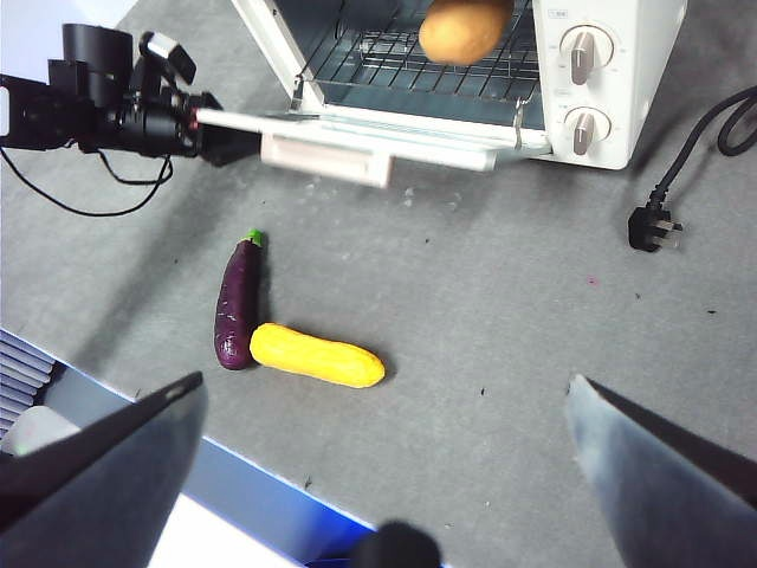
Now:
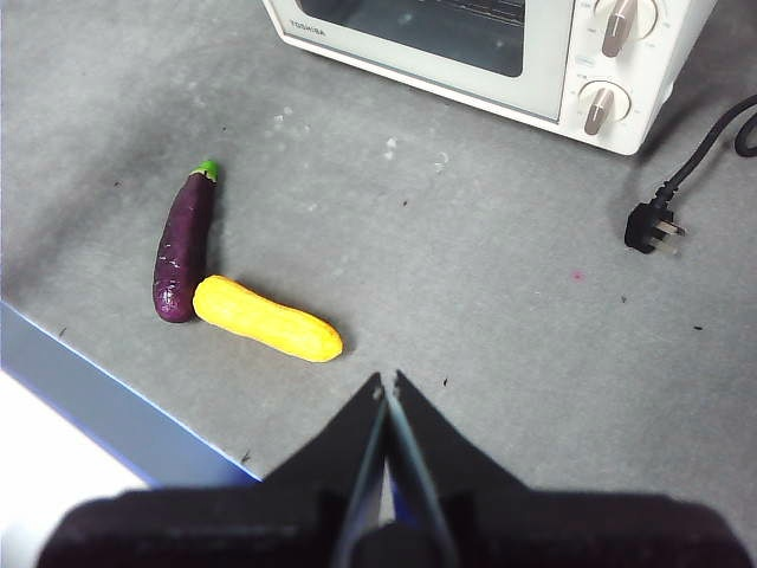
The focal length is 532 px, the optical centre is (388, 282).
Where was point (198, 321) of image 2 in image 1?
[255, 366]
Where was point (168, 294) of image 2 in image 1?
[228, 344]
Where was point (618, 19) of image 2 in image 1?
[578, 52]
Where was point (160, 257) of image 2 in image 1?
[218, 314]
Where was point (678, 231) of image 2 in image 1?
[675, 226]
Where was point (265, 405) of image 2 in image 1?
[321, 433]
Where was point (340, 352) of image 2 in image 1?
[382, 375]
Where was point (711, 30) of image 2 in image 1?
[681, 54]
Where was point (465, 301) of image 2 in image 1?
[491, 317]
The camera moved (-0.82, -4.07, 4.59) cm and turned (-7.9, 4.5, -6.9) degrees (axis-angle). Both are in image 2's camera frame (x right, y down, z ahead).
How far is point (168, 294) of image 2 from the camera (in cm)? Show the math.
In image 1: (228, 344)
Lens distortion: small
Corrected for the turn = (228, 344) rotated by (7.9, -4.5, 6.9) degrees = (180, 249)
Disparity in y = 249 − 294 = -45 px
Pixels from centre = 249 − 282 = -33 px
Depth = (focal length × move down − pixels from centre × move ahead) ÷ disparity = (532 × (-4.07) − (-33) × 4.59) ÷ (-45) = (-2165.24 − (-151.47)) ÷ (-45) = -2013.77 ÷ (-45) = 44.8 cm
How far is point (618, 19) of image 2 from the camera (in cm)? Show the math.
In image 1: (578, 52)
Lens distortion: small
Corrected for the turn = (578, 52) rotated by (7.9, -4.5, 6.9) degrees = (575, -9)
Disparity in x = 575 − 618 = -43 px
Pixels from centre = 575 − 388 = 187 px
Depth = (focal length × move right − pixels from centre × move ahead) ÷ disparity = (532 × (-0.82) − 187 × 4.59) ÷ (-43) = (-436.24 − 858.33) ÷ (-43) = -1294.57 ÷ (-43) = 30.1 cm
